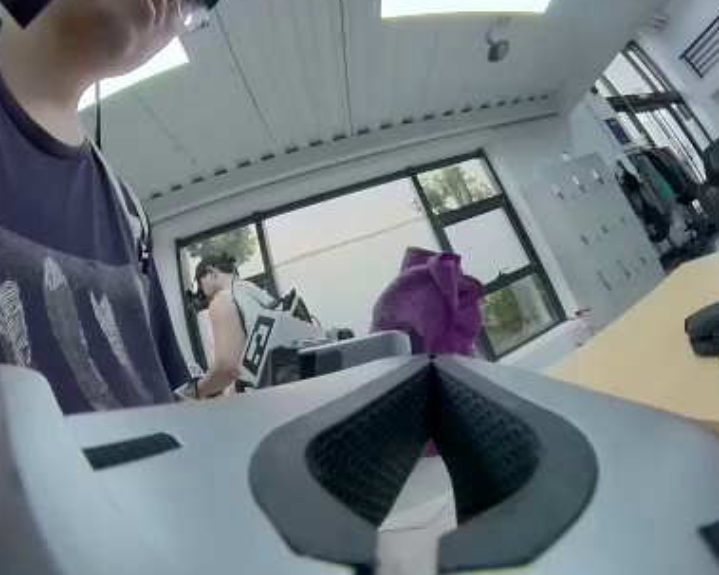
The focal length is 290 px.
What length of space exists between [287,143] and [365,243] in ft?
4.00

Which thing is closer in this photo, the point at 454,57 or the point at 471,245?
the point at 454,57

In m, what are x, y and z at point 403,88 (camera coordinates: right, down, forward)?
(0.309, -1.725, 2.107)

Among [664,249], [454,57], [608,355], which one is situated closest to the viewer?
[608,355]

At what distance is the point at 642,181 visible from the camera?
6.681 ft

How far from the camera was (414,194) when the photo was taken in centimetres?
290.5

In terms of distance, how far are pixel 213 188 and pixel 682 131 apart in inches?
283.58

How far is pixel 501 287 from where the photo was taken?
2731mm

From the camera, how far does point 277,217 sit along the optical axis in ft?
9.79

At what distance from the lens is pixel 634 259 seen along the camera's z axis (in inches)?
74.19

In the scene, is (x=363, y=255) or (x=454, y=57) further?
(x=363, y=255)

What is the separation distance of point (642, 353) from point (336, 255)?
2588 millimetres

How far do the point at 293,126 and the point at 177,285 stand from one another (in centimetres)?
198.0

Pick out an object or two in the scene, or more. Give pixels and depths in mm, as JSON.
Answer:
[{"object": "cloth", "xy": [433, 300], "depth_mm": 181}]

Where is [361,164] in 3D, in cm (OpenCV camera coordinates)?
(-1.8, -124.2, 277.7)

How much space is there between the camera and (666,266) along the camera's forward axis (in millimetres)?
2056

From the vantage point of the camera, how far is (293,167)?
8.663 feet

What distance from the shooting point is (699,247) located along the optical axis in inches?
69.01
